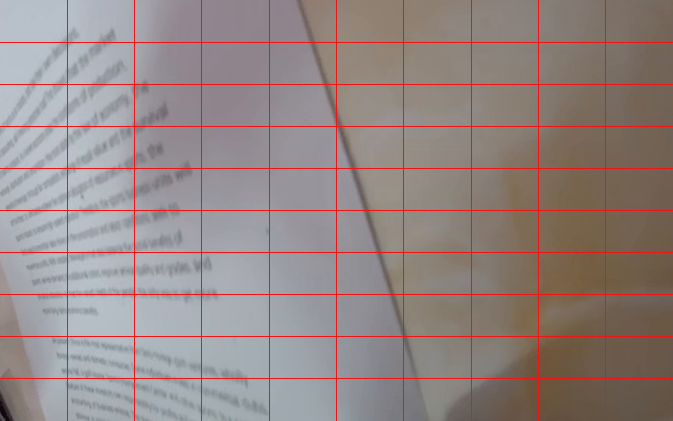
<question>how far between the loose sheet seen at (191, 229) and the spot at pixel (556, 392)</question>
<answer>8.5 cm</answer>
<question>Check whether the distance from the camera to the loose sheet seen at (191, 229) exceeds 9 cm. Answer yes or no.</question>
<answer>Yes</answer>
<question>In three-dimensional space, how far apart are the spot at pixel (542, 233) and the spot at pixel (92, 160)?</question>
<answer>12.5 cm</answer>
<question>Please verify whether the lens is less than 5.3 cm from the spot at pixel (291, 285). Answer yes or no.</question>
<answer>No</answer>
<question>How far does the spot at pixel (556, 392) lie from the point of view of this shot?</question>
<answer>9.2 cm</answer>
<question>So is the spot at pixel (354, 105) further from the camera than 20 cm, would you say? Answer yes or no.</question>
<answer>No</answer>
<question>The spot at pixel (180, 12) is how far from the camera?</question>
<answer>11.2 cm</answer>
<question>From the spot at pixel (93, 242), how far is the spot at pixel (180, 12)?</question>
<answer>8.9 cm</answer>
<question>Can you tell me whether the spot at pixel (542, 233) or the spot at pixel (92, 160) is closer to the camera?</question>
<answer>The spot at pixel (542, 233)</answer>
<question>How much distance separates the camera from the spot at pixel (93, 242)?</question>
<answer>16.4 cm</answer>
